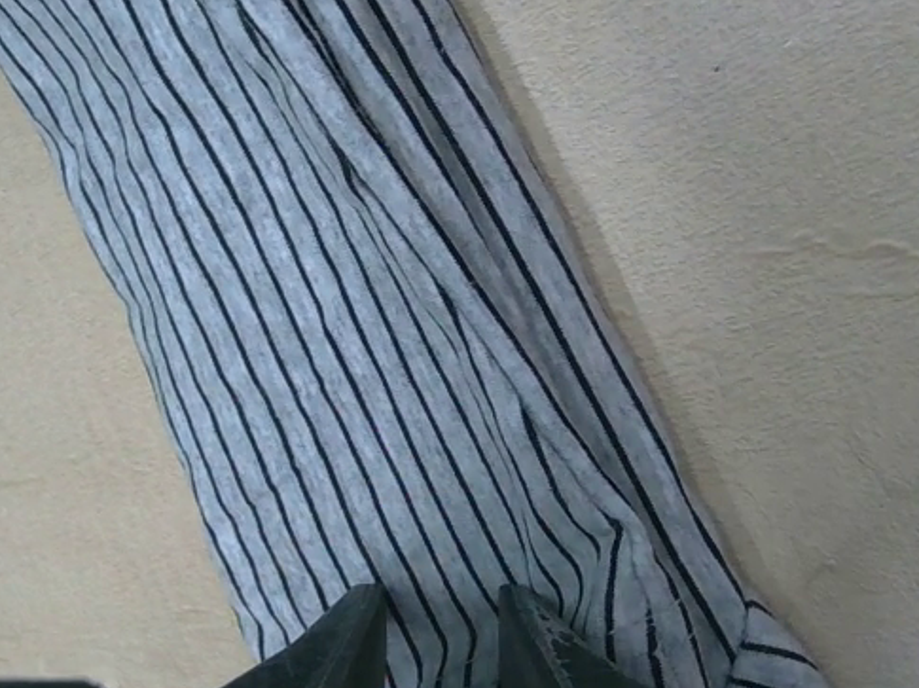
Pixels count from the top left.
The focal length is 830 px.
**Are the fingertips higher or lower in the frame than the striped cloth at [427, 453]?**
lower

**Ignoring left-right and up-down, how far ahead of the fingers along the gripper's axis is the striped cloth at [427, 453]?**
2.1 cm

